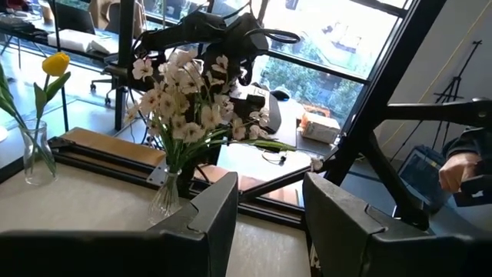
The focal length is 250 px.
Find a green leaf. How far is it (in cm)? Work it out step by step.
Location: (55, 85)
Endpoints: (46, 96), (67, 72)
Size in the image = √((67 − 46)² + (96 − 72)²) = 32 px
Physical size ≈ 6.0 cm
Depth = focal length × physical size ÷ size in the image = 250 × 6.0 ÷ 32 = 46.9 cm
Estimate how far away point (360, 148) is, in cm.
53.2
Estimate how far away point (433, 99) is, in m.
2.640
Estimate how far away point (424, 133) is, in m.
2.790
